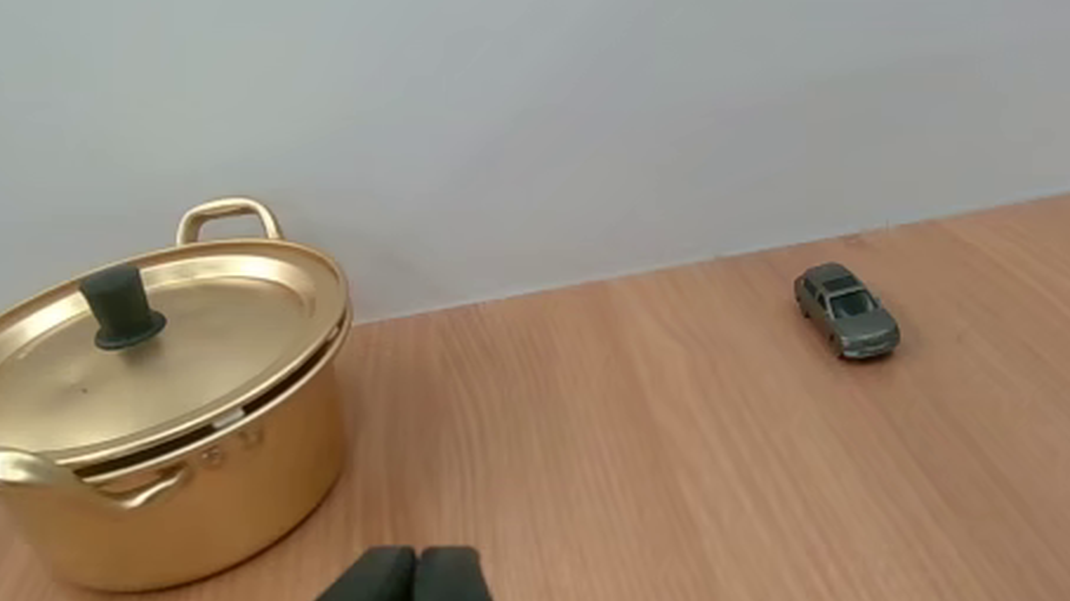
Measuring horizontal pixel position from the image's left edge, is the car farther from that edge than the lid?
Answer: Yes.
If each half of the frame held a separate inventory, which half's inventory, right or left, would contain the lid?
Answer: Left.
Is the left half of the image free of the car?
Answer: Yes.
